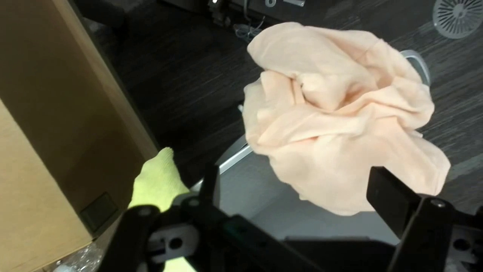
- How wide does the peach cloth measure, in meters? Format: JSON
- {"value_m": 0.164}
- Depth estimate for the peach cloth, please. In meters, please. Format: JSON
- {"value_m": 0.209}
